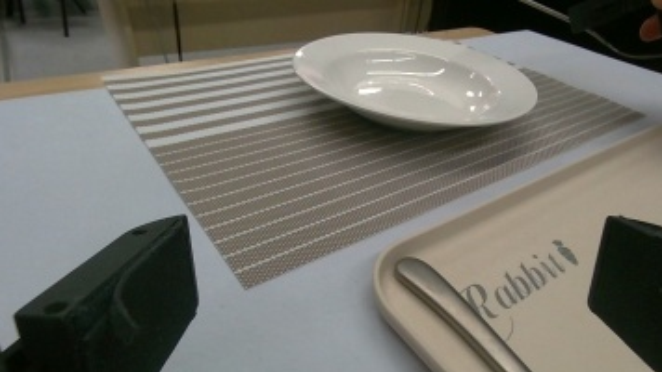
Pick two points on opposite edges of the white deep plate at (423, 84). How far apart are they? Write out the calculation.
Actual size ≈ 20.2 cm
Opposite edges: (295, 65), (536, 100)
Size in pixels = √((536 - 295)² + (100 - 65)²) = 244 px
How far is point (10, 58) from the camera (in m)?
2.169
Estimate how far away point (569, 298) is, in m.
0.207
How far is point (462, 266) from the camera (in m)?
0.218
